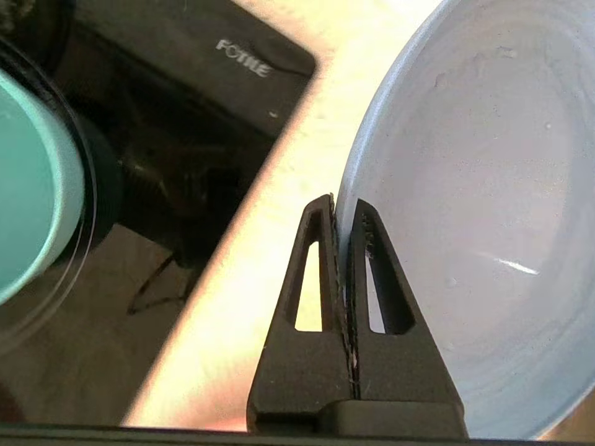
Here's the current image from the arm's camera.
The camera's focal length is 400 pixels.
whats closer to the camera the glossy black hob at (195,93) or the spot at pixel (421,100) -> spot at pixel (421,100)
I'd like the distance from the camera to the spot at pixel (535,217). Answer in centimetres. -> 18.0
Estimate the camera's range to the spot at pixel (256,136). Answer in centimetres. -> 23.2
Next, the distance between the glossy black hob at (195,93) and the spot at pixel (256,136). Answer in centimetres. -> 4.1
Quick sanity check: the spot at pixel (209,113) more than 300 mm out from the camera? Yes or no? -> no
